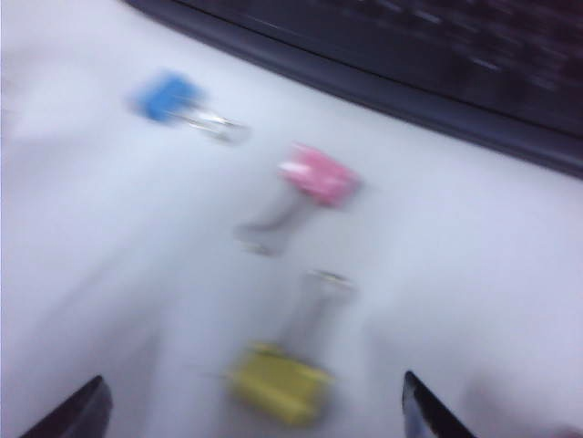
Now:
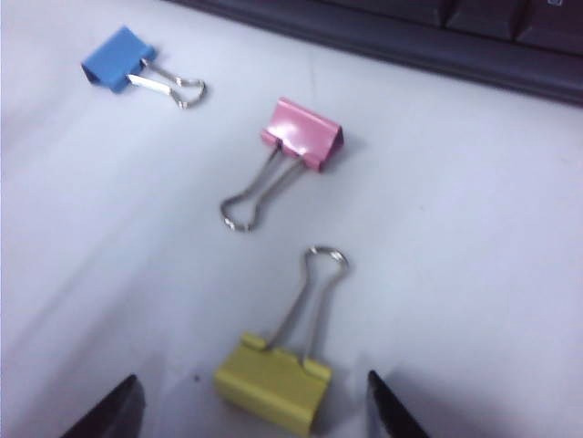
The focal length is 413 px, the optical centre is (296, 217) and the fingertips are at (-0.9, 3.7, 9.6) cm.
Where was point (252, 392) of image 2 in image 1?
[260, 390]
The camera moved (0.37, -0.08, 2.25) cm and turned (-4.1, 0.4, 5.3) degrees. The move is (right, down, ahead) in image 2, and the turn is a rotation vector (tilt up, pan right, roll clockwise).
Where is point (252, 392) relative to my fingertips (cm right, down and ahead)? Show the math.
In image 1: (260, 390)
Lens distortion: small
Corrected for the turn = (260, 390) rotated by (4.1, -0.4, -5.3) degrees = (272, 359)
Parallax in y = 359 − 392 = -33 px
Pixels from centre = 359 − 217 = 142 px
Depth = (focal length × move down − pixels from centre × move ahead) ÷ parallax = (413 × (-0.08) − 142 × 2.25) ÷ (-33) = (-33.04 − 319.5) ÷ (-33) = -352.54 ÷ (-33) = 10.7 cm
Right of the camera = (x − centre x) × depth ÷ focal length = (252 − 296) × 10.7 ÷ 413 = -1.1 cm
Down from the camera = (y − centre y) × depth ÷ focal length = (392 − 217) × 10.7 ÷ 413 = 4.5 cm
Offset = (right, down, depth) − fingertips = (-1.1, 4.5, 10.7) − (-0.9, 3.7, 9.6) = (-0.2, 0.8, 1.1) cm
Between the fingers? maybe
